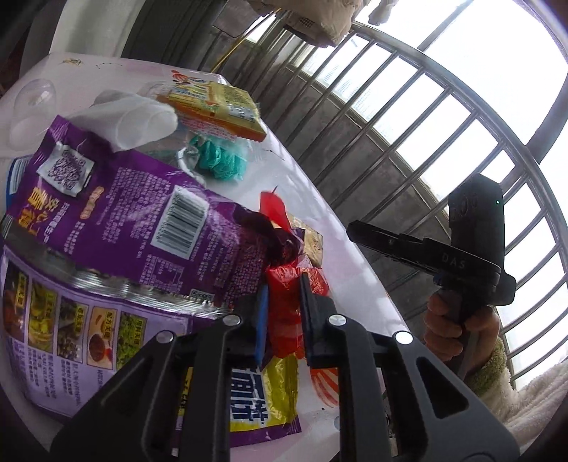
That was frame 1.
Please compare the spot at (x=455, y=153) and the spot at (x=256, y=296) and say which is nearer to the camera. spot at (x=256, y=296)
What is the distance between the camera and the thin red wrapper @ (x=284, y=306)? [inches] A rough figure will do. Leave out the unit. 4
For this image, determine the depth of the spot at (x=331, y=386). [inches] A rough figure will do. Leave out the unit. 6
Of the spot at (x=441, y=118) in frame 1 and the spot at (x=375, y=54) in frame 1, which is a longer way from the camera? spot at (x=375, y=54) in frame 1
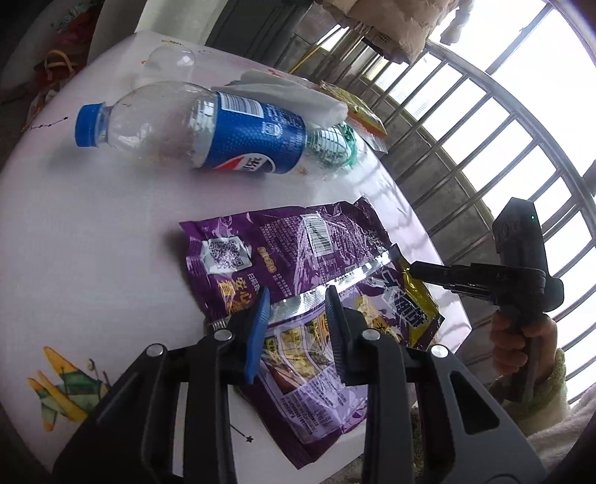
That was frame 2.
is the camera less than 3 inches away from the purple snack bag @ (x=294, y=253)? No.
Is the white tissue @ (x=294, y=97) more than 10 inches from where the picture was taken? No.
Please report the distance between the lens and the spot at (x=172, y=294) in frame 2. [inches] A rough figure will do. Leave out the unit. 4
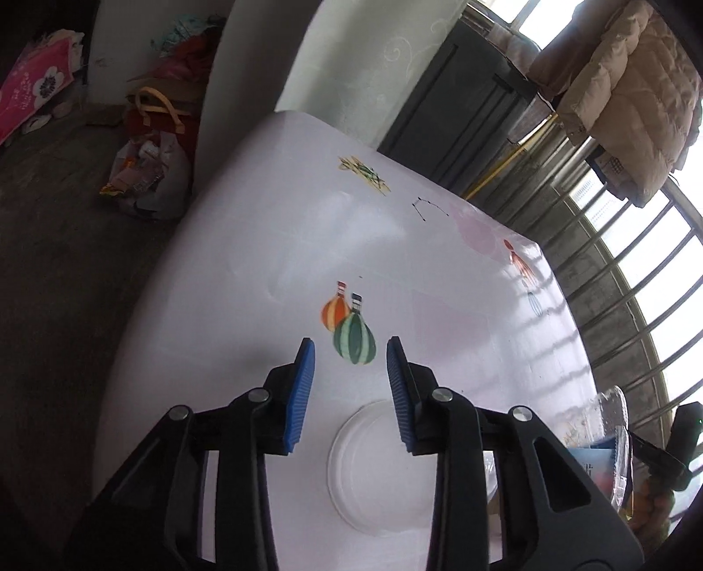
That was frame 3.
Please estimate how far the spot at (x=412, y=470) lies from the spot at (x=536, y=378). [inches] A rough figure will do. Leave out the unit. 8
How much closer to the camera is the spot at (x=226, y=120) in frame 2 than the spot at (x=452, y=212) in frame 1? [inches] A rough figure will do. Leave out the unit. 2
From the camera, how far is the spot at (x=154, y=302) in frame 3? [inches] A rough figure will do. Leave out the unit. 5
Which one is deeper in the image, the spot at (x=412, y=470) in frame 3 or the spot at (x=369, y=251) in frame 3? spot at (x=369, y=251) in frame 3
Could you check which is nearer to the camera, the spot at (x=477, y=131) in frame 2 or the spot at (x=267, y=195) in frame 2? spot at (x=267, y=195) in frame 2
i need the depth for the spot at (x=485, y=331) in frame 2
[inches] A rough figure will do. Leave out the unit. 26
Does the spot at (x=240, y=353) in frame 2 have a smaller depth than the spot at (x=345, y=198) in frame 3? Yes.
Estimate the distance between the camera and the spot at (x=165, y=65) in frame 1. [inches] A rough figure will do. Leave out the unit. 16
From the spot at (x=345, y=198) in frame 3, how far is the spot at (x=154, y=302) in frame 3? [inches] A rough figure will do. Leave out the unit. 8
